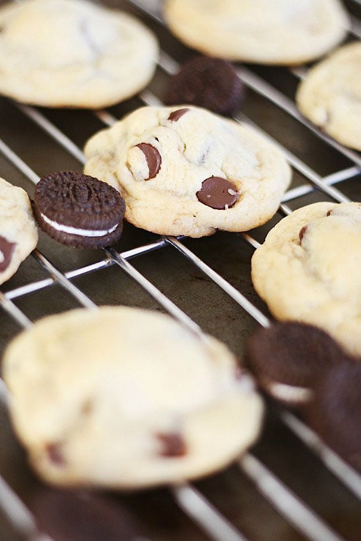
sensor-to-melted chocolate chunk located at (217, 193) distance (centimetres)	35
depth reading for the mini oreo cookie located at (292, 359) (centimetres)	29
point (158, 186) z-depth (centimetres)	35
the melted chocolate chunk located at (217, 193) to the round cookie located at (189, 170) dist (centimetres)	1
